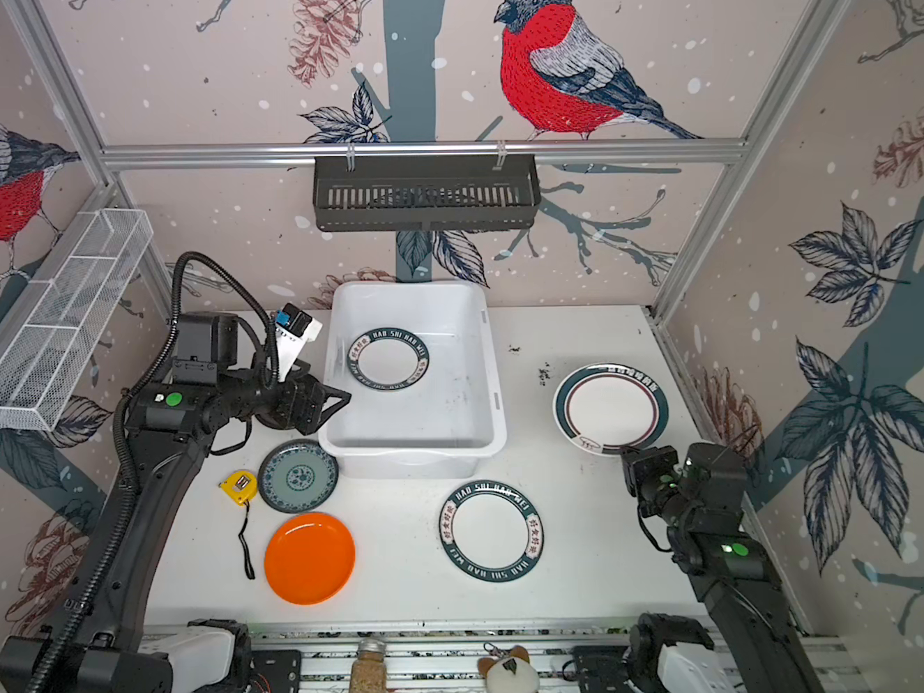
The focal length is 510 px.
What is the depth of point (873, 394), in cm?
69.6
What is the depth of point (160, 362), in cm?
54.8
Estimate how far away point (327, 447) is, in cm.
84.4
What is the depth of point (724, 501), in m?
0.588
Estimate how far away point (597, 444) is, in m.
0.835
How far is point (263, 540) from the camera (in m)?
0.889
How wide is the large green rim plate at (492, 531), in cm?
18.2
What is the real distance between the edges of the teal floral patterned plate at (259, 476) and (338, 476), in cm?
15.0
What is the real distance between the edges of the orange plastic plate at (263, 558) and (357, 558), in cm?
15.8
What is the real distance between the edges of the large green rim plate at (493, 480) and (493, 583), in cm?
17.5
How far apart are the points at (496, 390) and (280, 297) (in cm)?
59.9
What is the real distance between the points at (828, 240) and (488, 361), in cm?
54.7
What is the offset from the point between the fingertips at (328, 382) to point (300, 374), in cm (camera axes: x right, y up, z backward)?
-4.4, 1.0, -2.1
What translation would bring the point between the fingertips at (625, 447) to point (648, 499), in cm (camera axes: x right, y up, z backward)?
-1.9, -5.2, 11.2
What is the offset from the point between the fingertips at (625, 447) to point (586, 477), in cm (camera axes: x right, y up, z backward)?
-1.0, -7.9, -13.6
